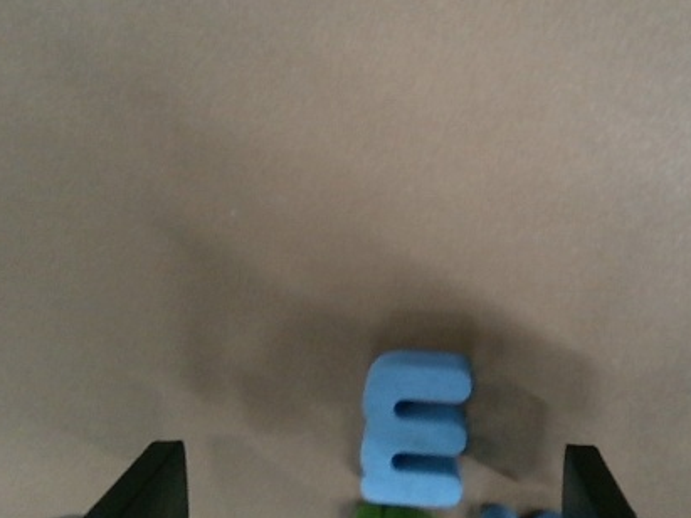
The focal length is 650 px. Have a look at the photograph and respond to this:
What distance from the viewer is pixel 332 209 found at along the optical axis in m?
0.143

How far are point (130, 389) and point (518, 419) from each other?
9.3 cm

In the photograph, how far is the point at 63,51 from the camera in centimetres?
14.1

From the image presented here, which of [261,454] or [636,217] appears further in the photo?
[261,454]

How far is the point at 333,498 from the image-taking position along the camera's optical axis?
0.545 ft

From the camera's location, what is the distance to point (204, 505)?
17.1cm

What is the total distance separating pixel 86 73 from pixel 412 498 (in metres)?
0.118

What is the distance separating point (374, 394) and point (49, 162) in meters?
0.087

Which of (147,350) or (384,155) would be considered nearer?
(384,155)

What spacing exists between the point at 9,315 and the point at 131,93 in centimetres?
6.2

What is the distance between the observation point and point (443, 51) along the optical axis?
0.427 ft

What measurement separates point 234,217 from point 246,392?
0.141ft

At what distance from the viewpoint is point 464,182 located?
0.138m

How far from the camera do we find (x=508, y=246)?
14.1 cm

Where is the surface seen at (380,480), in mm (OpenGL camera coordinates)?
(8, -50, -150)

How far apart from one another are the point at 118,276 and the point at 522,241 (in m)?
0.092

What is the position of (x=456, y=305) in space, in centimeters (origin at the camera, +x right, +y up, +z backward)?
(2.5, -1.0, -14.6)

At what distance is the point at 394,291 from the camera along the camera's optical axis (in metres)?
0.147

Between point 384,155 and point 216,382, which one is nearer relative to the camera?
point 384,155

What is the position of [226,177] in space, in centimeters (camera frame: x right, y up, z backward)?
(-2.6, 1.8, -14.4)

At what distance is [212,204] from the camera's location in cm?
14.7
